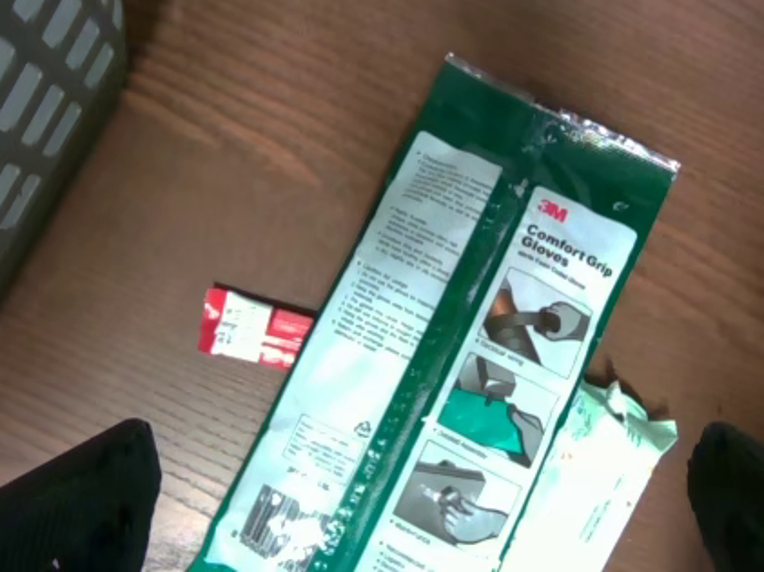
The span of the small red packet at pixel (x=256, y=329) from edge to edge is 3.2 centimeters.
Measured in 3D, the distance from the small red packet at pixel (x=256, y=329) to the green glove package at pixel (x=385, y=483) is 10.0 centimeters.
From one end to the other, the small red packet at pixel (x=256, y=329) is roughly 5.3 centimeters.
